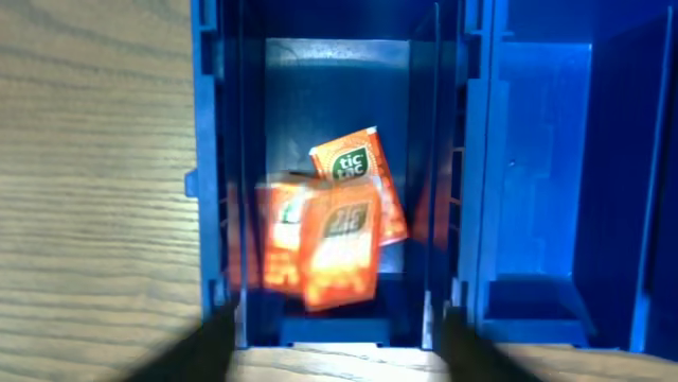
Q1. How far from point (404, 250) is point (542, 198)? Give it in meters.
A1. Measured in 3D, the distance from point (542, 198) to point (404, 250) is 0.087 metres.

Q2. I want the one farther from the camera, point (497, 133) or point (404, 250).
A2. Between point (497, 133) and point (404, 250), the object deeper in the scene is point (404, 250).

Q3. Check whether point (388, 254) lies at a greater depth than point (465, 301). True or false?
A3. True.

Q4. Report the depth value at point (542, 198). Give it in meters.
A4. In this image, the depth of point (542, 198) is roughly 0.198 metres.

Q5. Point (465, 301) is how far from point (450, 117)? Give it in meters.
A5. The direct distance between point (450, 117) and point (465, 301) works out to 0.064 metres.

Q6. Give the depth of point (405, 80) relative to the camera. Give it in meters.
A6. Measured from the camera, point (405, 80) is 0.188 metres away.

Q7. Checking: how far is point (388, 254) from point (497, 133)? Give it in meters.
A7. Point (497, 133) lies at a distance from point (388, 254) of about 0.107 metres.

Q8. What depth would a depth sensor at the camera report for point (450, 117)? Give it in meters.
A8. Along the camera's viewing axis, point (450, 117) is 0.122 metres out.

